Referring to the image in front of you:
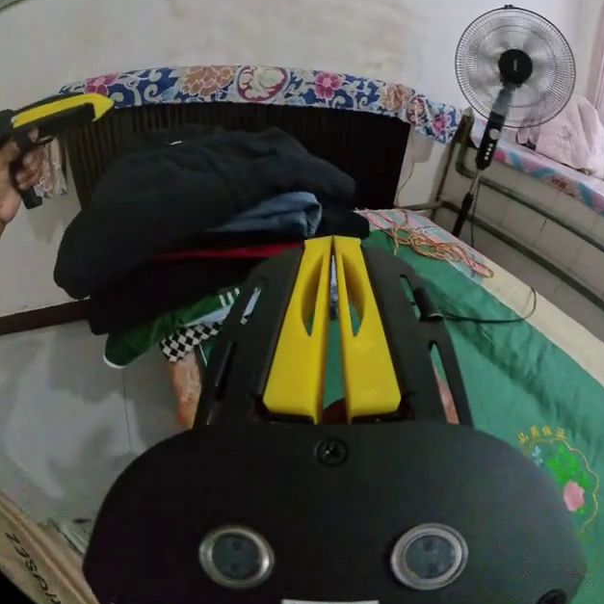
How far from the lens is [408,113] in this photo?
1102mm

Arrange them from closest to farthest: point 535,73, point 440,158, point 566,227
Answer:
point 535,73
point 566,227
point 440,158

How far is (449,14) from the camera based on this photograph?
0.797 meters

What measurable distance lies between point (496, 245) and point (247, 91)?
1.817m

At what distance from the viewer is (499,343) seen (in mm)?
735

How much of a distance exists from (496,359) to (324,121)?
3.899 ft

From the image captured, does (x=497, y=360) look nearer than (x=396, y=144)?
Yes

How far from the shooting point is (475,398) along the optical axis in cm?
59.3

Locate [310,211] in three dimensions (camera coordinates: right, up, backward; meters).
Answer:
(0.016, 0.184, -0.529)

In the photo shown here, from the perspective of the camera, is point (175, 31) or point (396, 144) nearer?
point (175, 31)

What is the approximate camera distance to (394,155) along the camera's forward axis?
1.281 metres

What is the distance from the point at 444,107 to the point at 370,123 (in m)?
0.561

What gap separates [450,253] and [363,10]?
4.171 ft

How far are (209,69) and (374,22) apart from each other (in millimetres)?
857

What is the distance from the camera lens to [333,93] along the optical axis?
3.114 ft

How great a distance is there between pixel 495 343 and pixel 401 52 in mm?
1487

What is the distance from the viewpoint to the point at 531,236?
4.227 feet

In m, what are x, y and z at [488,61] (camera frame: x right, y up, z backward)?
(0.830, 1.051, -0.680)

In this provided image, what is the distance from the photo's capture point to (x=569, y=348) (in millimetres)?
686

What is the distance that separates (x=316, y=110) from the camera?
990 mm

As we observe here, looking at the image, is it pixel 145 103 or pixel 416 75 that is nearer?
pixel 145 103

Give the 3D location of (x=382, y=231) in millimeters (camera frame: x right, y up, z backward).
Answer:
(373, 320, -1170)

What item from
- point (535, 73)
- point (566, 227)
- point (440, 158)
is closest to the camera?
point (535, 73)
